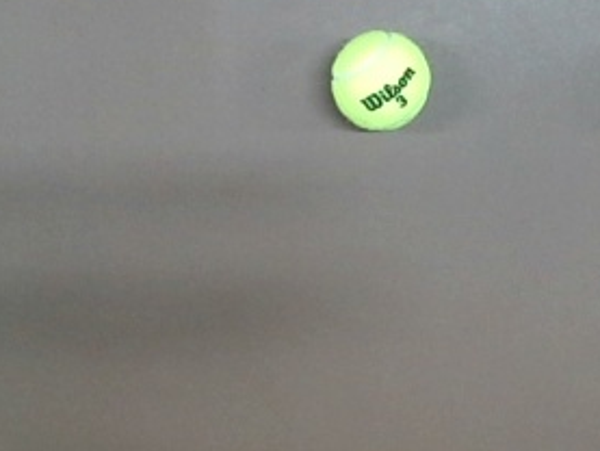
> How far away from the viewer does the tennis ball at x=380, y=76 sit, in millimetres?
557
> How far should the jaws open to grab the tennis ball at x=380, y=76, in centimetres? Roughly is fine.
7
